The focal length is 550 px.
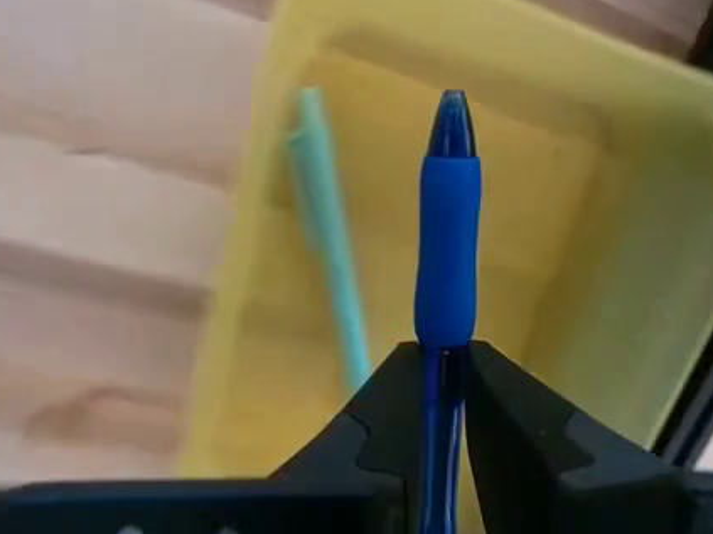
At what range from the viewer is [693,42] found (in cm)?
18.3

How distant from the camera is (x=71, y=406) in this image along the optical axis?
0.672 feet

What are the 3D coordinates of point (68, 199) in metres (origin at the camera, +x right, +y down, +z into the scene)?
(-0.091, -0.021, 0.179)

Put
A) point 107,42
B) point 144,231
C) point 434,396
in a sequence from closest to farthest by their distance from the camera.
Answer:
point 434,396, point 107,42, point 144,231

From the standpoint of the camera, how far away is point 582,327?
20.7 centimetres

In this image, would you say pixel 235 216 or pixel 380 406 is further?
pixel 235 216

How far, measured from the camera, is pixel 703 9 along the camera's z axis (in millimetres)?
179

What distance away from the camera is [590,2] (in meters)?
0.17

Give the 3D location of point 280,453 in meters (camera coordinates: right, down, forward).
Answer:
(-0.030, 0.076, 0.222)

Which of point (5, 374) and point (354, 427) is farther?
point (5, 374)

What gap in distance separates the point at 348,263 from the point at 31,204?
0.336 feet

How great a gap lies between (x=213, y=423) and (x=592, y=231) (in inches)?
6.42

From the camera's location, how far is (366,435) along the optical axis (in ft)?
0.22

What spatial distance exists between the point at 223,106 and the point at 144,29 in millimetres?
30

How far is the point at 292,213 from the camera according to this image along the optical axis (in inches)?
7.42

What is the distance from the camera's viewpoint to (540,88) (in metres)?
0.18

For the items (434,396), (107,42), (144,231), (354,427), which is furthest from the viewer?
(144,231)

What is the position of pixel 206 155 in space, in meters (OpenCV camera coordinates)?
(-0.048, -0.036, 0.179)

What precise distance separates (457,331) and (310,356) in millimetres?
123

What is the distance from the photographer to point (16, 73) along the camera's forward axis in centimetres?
16.5

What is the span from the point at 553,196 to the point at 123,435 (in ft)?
0.60

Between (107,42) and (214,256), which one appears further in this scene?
(214,256)

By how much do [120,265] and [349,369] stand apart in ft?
0.29
